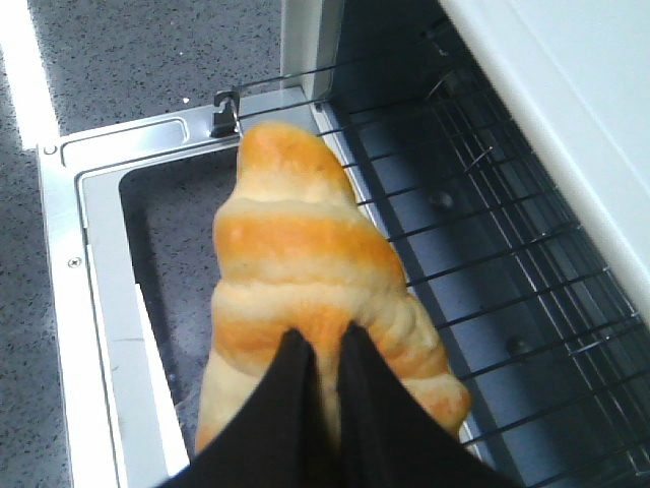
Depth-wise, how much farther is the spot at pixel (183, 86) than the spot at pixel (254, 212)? around 23.8 centimeters
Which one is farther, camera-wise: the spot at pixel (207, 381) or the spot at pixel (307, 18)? the spot at pixel (307, 18)
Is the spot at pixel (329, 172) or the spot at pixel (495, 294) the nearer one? the spot at pixel (329, 172)
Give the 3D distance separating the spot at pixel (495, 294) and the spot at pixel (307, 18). around 18.5 centimeters
